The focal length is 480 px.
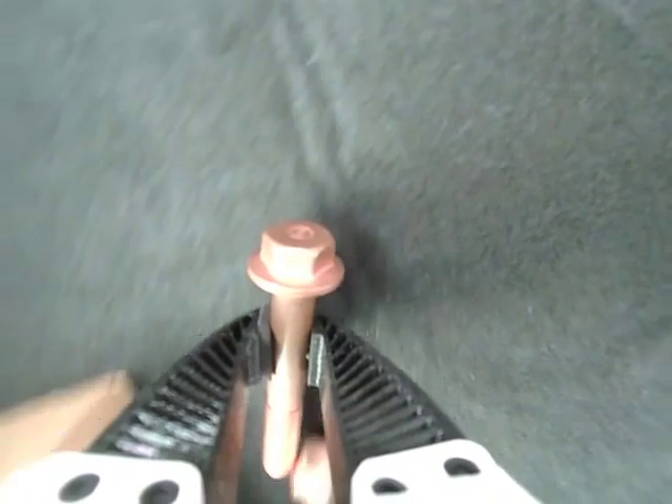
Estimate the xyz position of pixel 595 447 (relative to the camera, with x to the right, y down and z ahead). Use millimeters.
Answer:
(89, 68, 159)

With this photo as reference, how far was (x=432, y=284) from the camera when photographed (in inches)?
5.54

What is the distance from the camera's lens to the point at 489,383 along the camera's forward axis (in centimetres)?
15.3

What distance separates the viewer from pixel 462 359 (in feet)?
0.492

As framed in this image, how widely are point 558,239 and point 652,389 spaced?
0.204 feet

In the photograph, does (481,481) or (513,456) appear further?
(513,456)

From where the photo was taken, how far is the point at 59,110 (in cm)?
13.6

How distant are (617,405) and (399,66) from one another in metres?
0.126

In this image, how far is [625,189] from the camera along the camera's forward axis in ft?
0.409

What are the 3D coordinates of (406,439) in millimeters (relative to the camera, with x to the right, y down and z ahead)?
(14, 34, 84)

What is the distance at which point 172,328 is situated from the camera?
6.38 inches

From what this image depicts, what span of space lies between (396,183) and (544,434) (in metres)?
0.099

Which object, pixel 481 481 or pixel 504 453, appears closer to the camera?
pixel 481 481

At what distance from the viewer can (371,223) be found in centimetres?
13.5

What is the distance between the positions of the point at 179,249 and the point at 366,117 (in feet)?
0.235

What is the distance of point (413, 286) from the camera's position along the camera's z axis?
0.142 meters

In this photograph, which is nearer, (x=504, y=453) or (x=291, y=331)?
(x=291, y=331)

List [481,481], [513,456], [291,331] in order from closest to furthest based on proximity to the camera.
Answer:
[481,481] < [291,331] < [513,456]

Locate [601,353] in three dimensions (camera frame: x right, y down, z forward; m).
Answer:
(0.083, 0.033, 0.145)

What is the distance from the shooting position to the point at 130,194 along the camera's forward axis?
144mm

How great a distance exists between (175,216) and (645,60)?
13.1 centimetres

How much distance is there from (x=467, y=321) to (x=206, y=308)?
8.4 cm

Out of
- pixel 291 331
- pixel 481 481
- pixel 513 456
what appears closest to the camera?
pixel 481 481
